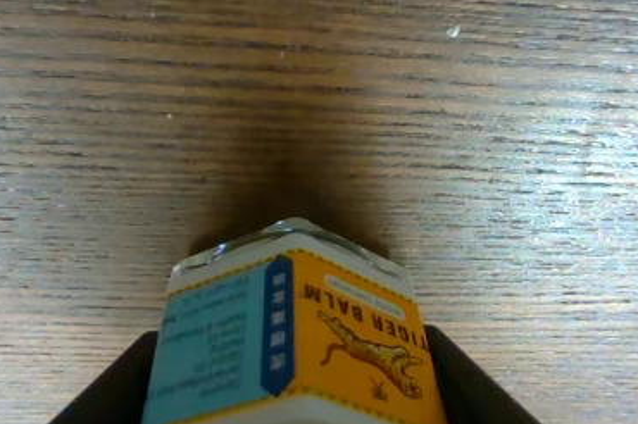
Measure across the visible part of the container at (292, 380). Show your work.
Physical size ~ 3.8 cm
Edges: (159, 343), (425, 343)
Apparent size = 425 - 159 = 266 px
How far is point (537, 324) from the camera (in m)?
0.107
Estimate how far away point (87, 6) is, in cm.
7.0
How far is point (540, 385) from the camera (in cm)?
11.7
